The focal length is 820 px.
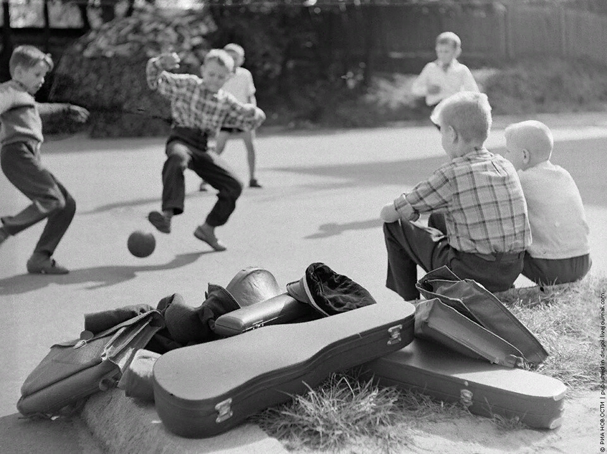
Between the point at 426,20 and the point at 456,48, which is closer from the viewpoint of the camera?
the point at 456,48

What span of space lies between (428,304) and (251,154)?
281 inches

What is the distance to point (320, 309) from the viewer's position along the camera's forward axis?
3.53 m

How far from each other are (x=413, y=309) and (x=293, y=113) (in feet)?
57.8

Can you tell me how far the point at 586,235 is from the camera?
180 inches

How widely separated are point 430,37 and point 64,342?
2071 cm

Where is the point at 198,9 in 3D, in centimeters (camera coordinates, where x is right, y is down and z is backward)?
(-258, -535, -2028)

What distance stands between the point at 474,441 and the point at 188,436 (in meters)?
1.00

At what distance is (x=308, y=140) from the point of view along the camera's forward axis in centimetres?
1675

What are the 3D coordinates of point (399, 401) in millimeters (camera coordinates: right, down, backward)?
(370, 671, -3160)

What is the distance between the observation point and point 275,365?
2945 millimetres

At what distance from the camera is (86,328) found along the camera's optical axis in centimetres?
363

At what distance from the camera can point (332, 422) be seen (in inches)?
114

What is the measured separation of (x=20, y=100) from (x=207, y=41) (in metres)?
14.8

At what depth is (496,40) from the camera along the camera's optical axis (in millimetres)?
22609

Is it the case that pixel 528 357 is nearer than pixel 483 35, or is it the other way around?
pixel 528 357

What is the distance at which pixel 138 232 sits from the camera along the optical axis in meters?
6.27

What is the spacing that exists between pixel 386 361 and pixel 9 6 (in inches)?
790

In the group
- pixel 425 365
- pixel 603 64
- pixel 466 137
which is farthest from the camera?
pixel 603 64

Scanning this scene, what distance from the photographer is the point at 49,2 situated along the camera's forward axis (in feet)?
71.8

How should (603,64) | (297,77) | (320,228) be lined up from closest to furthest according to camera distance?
1. (320,228)
2. (603,64)
3. (297,77)

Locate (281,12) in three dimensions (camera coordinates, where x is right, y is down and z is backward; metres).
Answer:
(-0.58, -5.55, -21.28)
